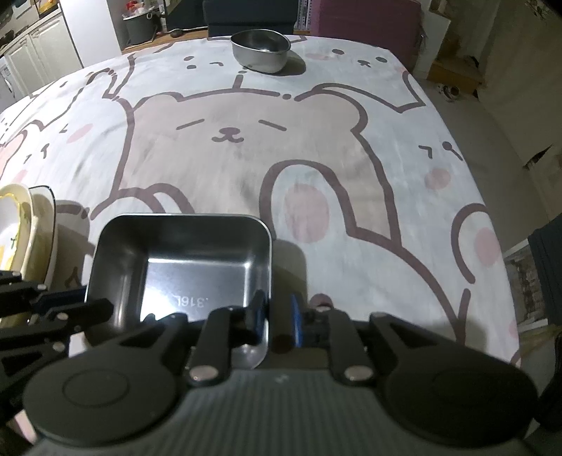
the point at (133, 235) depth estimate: 19 cm.
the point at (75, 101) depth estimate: 32 cm.
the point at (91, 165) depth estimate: 26 cm.
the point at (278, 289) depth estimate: 21 cm.
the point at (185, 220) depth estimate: 18 cm.
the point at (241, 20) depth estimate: 78 cm.
